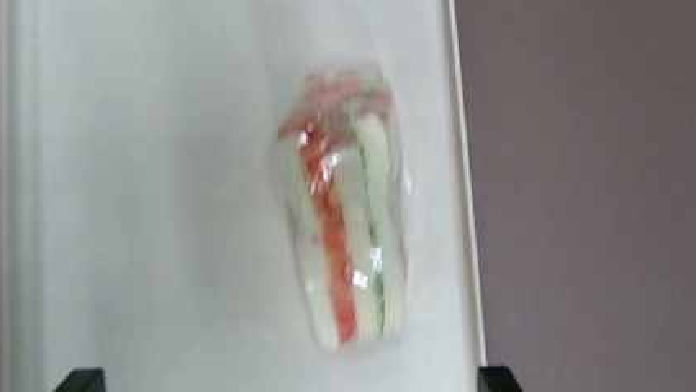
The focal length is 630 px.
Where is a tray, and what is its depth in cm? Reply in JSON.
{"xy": [164, 20], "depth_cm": 37.8}
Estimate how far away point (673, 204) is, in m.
0.355
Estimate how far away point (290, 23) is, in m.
0.375
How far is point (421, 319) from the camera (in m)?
0.353
